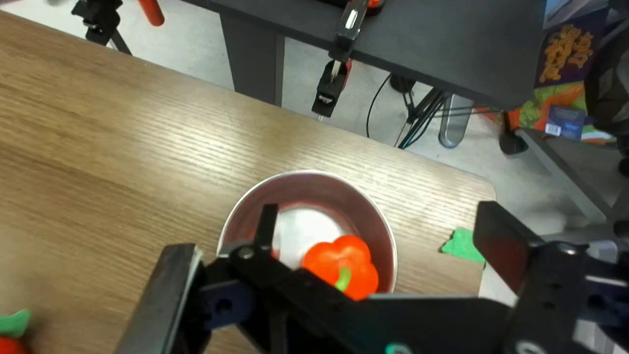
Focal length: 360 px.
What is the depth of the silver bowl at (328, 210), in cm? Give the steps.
Real size ~ 12.5 cm
Edge pixels: (235, 205), (394, 242)
Size in the image = sqrt((394 - 235)**2 + (242 - 205)**2) = 163 px
Distance = focal length * real size / size in the image = 360 * 12.5 / 163 = 27.6 cm
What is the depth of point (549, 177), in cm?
109.0
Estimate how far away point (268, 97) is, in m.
0.654
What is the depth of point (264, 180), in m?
0.293
